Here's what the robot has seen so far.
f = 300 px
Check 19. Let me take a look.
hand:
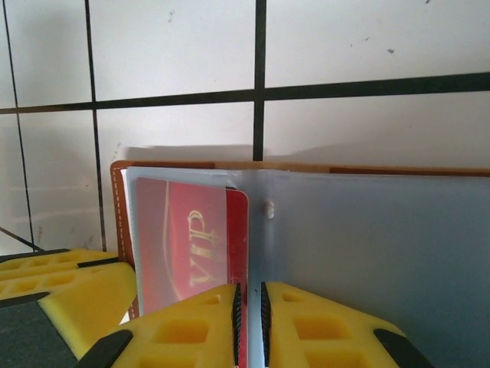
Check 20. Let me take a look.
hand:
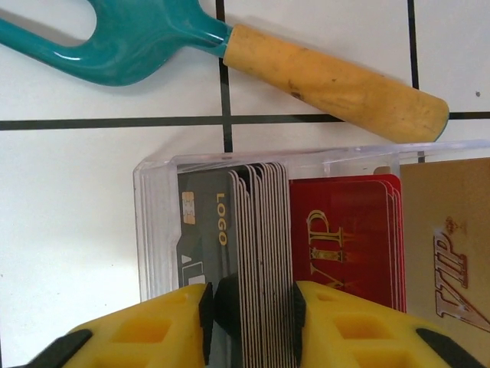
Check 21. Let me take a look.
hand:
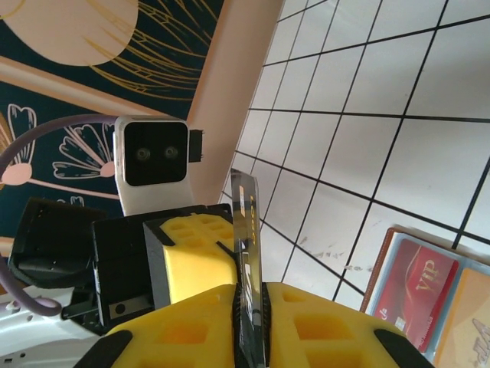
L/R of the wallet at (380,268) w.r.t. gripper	Right.
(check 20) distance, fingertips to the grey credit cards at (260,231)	0.022 m.
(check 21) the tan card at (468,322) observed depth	0.232 m.
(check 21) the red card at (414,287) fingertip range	0.243 m.
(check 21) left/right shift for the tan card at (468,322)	Right by 0.171 m.
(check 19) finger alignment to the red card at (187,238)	Left by 0.023 m, then up by 0.007 m.
